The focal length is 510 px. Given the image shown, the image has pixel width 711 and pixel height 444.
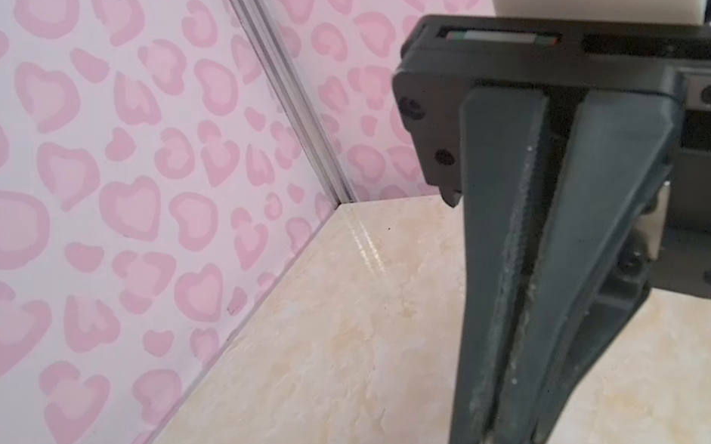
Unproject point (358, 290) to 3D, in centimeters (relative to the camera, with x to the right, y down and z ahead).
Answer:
(1.0, 8.4, 67.9)

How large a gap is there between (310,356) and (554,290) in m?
0.544

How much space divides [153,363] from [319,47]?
465mm

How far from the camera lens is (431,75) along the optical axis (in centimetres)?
12.6

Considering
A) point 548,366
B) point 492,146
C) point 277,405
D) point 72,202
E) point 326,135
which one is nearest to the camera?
point 548,366

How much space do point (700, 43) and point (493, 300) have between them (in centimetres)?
7.3

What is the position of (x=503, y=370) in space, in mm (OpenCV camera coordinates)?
(30, 28, 97)

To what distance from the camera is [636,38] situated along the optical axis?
10.9 cm

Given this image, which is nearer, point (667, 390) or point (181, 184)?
point (667, 390)

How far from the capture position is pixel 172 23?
0.726 m

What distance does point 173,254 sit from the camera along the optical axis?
70.3cm

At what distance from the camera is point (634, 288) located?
12.1 centimetres

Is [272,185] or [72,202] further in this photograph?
[272,185]

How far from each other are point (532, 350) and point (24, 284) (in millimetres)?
599

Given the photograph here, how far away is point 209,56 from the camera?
767 mm

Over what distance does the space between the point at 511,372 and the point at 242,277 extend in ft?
2.336

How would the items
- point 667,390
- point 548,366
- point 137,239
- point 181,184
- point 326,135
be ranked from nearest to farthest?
point 548,366 < point 667,390 < point 137,239 < point 181,184 < point 326,135

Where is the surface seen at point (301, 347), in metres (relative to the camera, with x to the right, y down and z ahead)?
(-0.056, 0.141, 0.635)

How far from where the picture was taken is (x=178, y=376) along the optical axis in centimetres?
69.2

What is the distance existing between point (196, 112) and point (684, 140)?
701 mm

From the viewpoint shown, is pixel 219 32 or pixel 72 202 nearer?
pixel 72 202

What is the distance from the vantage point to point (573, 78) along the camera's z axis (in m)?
0.106

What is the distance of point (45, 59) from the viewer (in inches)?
24.18
